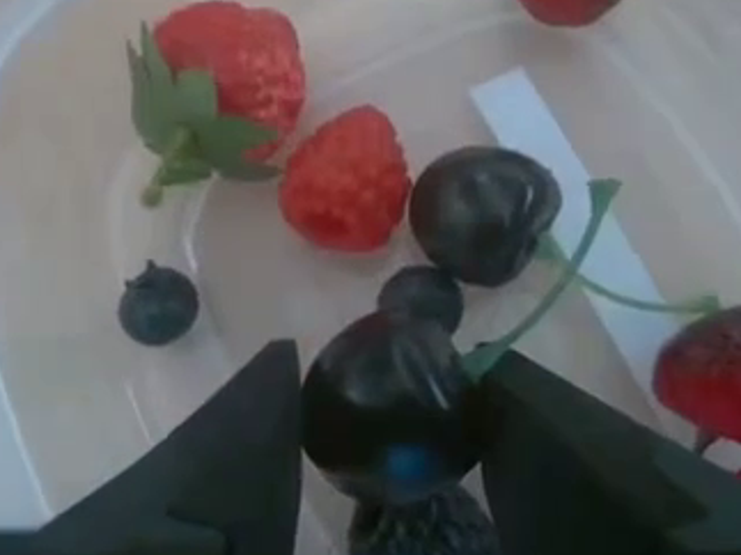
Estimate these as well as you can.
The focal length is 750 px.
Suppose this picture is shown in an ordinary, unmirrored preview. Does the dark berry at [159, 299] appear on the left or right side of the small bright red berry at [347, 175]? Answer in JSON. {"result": "left"}
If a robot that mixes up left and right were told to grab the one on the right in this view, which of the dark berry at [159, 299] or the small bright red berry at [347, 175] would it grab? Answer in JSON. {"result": "the dark berry"}
